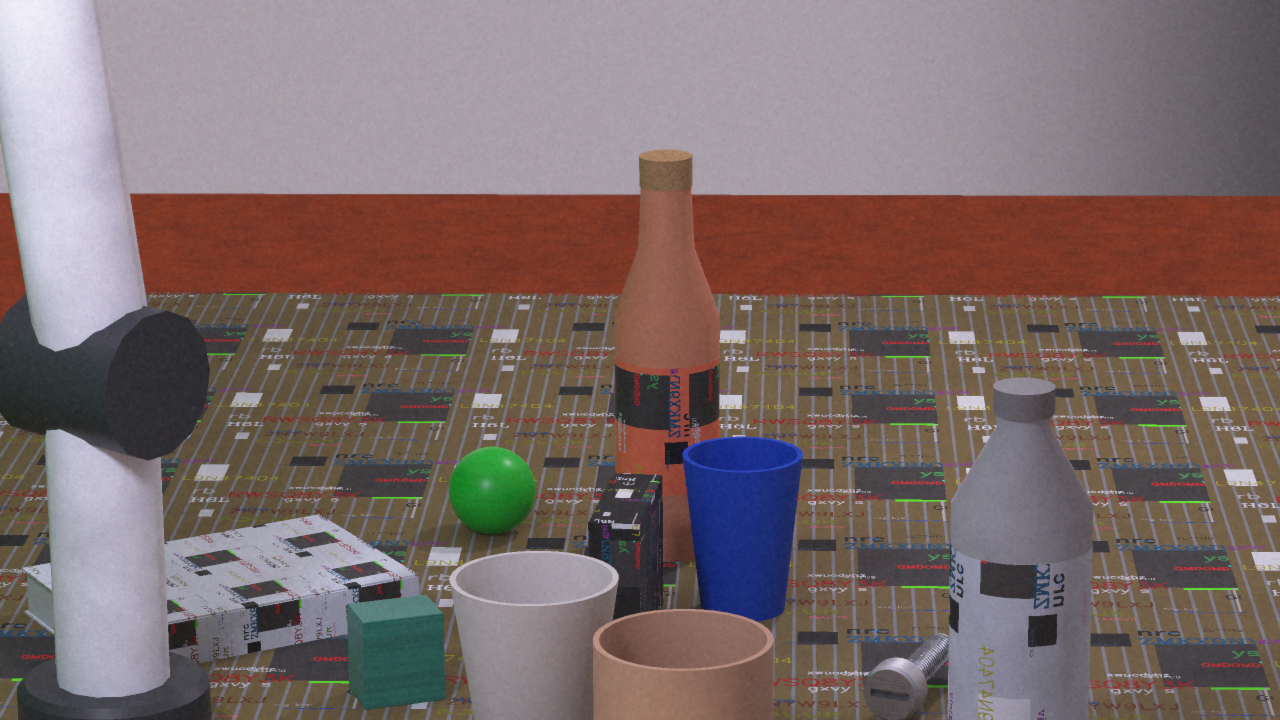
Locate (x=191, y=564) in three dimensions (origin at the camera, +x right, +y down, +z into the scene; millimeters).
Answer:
(-247, 113, 2182)

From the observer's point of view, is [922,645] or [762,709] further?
[922,645]

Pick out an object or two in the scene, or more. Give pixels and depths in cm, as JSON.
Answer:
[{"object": "mug", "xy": [683, 667], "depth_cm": 194.1}, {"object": "bottle", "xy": [1020, 571], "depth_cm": 189.1}]

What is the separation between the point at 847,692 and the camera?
80.96 inches

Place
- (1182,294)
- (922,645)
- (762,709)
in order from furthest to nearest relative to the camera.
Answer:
(1182,294) → (922,645) → (762,709)

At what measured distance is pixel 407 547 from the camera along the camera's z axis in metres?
2.289

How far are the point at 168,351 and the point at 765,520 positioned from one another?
1.246ft

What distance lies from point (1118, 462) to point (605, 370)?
38.2 centimetres

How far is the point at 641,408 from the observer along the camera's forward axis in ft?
7.344

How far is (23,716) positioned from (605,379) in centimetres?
73.1

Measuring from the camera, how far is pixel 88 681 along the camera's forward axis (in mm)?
1958

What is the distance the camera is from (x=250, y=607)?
2115 mm

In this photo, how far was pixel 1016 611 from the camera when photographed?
1897mm

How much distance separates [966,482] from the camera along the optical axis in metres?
1.911

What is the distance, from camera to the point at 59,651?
1.967m

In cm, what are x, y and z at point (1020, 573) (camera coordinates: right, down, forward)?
(18.2, 10.2, 189.1)

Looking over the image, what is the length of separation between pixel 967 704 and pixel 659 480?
0.298 meters

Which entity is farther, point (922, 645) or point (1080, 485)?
point (922, 645)
